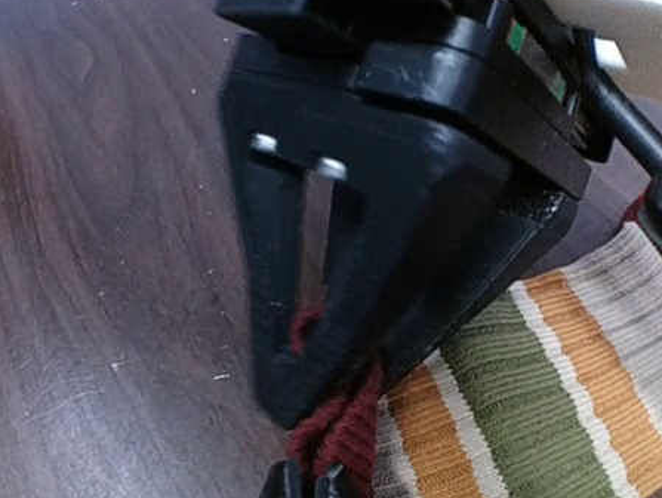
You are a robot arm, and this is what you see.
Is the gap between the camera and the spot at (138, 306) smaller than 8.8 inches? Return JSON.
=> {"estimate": true}
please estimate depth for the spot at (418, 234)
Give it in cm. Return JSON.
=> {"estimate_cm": 8}
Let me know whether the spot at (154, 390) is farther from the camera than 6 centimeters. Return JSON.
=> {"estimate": true}
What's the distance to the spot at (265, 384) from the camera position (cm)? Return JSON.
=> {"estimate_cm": 11}
